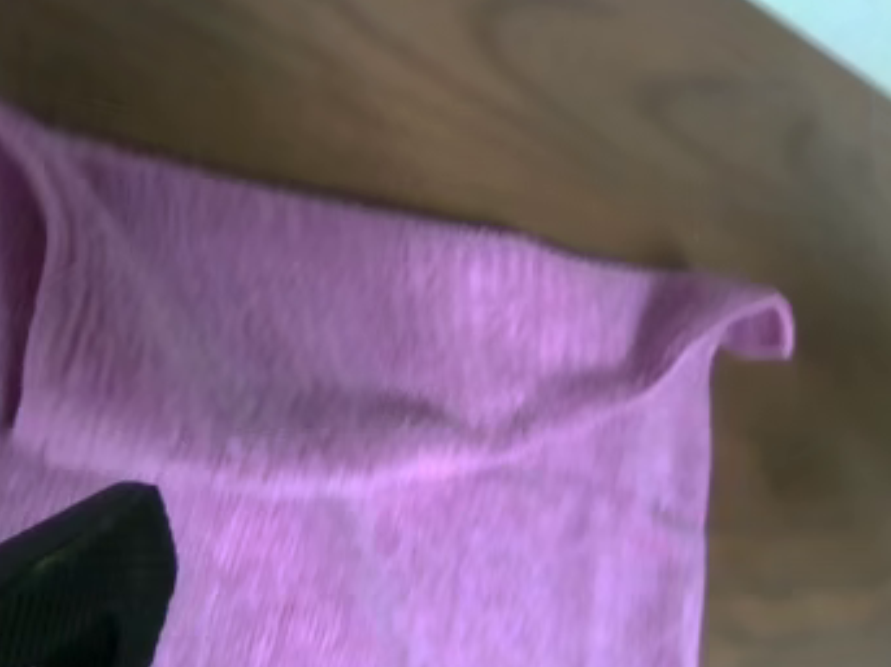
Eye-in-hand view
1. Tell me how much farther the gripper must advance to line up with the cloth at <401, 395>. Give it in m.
Around 0.137 meters
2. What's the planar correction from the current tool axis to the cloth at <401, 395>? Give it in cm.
Left 4.4 centimeters / down 8.4 centimeters
